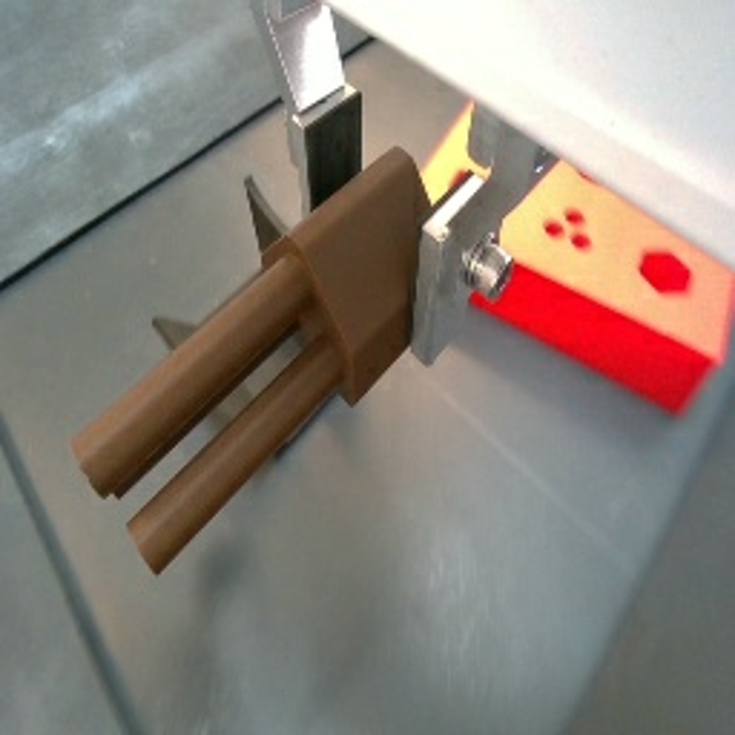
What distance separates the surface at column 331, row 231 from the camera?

4.4 inches.

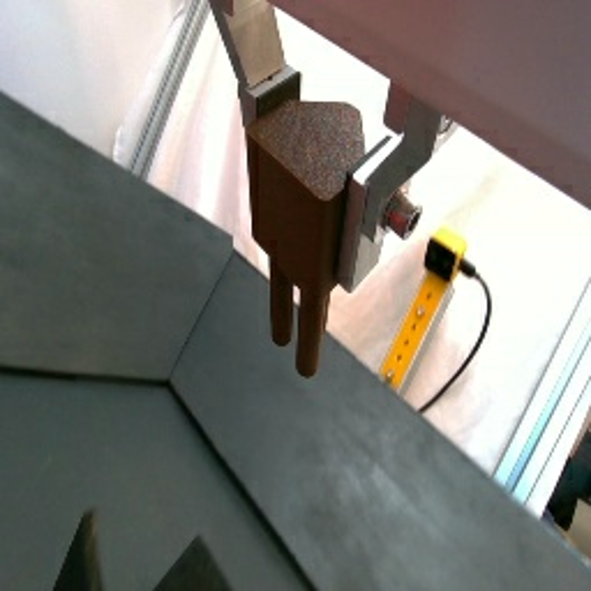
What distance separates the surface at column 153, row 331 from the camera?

18.3 inches.

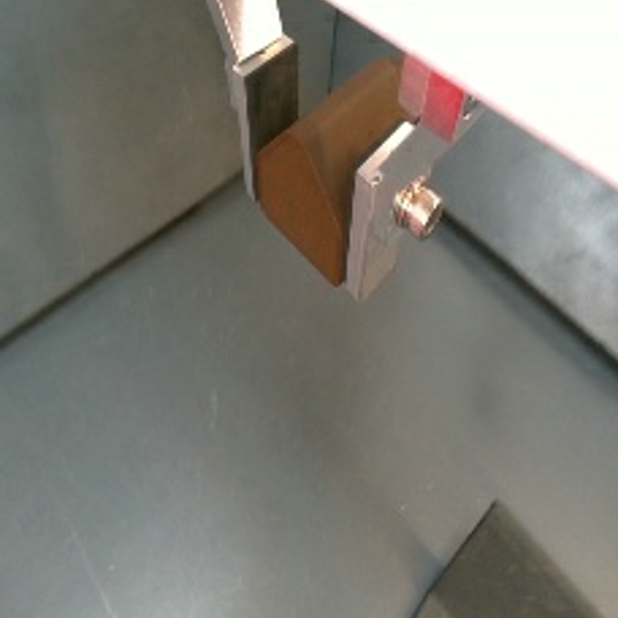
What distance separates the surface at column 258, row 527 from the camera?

7.5 inches.

